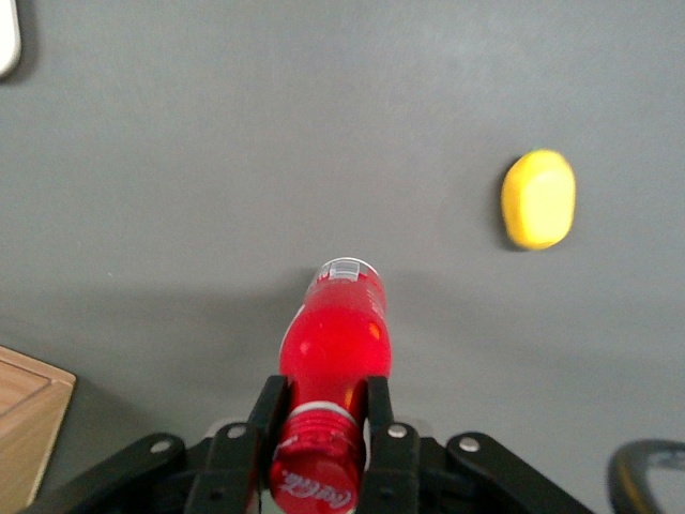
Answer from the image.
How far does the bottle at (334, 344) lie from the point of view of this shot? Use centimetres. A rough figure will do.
Around 16 centimetres
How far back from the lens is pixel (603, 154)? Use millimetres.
Around 359 millimetres
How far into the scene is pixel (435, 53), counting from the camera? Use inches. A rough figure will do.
Around 13 inches
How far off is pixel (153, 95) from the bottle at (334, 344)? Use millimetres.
Around 298 millimetres
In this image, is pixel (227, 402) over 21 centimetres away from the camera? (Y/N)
Y
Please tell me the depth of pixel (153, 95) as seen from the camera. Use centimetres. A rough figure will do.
Around 34 centimetres
